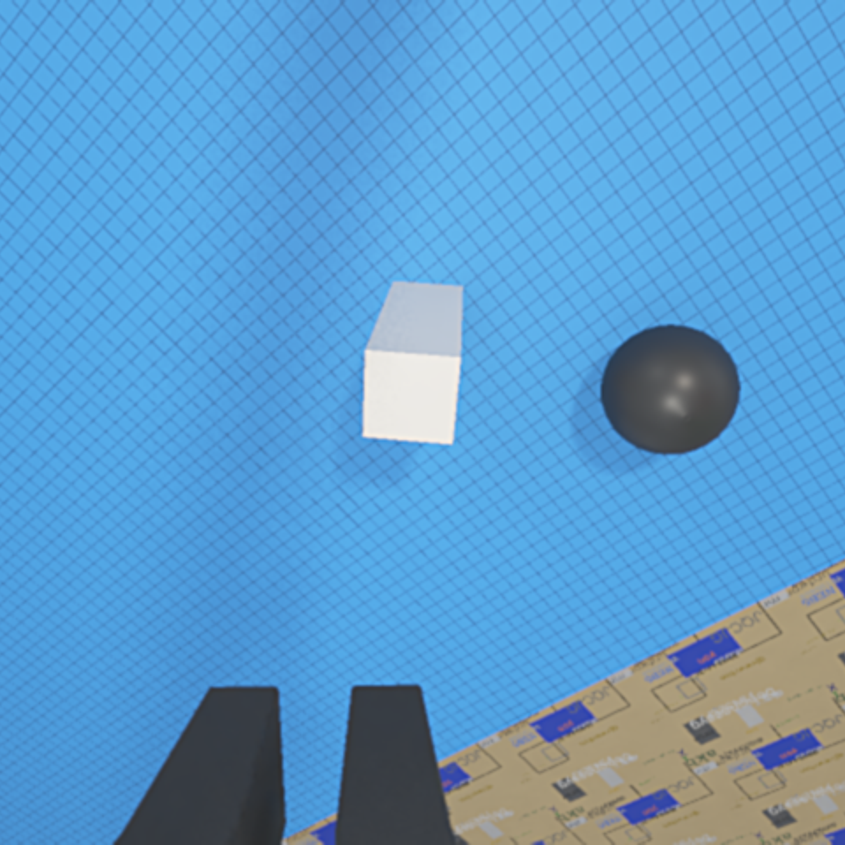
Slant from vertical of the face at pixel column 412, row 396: 90 degrees
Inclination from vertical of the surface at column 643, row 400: 53 degrees
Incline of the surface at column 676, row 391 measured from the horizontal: 24 degrees
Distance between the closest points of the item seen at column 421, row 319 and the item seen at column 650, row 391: 7.5 cm
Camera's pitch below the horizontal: 64 degrees
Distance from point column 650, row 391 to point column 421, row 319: 11.3 cm
